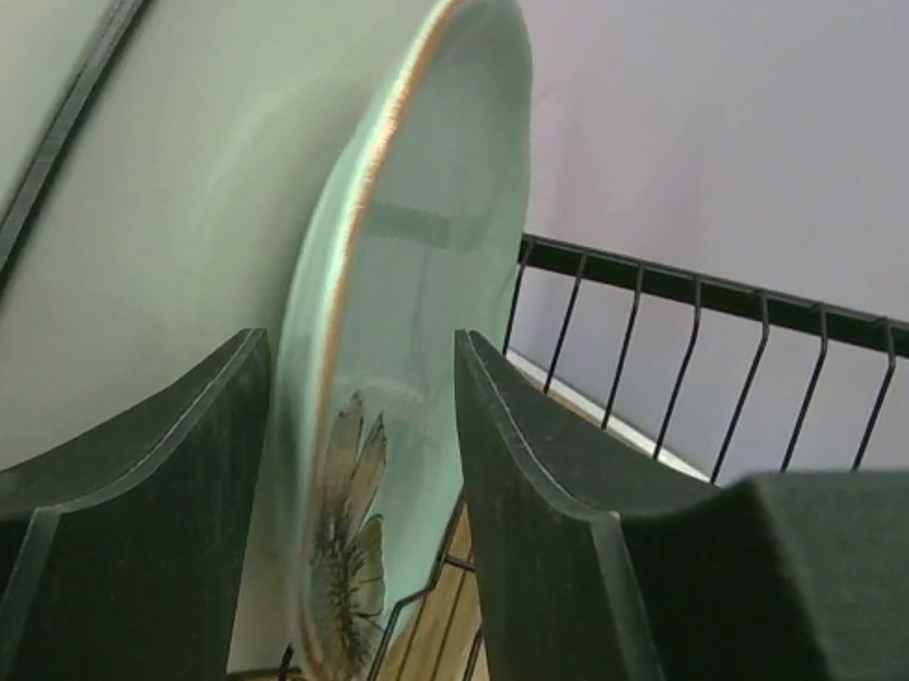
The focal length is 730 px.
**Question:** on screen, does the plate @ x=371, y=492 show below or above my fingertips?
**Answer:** below

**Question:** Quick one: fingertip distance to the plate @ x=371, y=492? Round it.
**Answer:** 7 centimeters

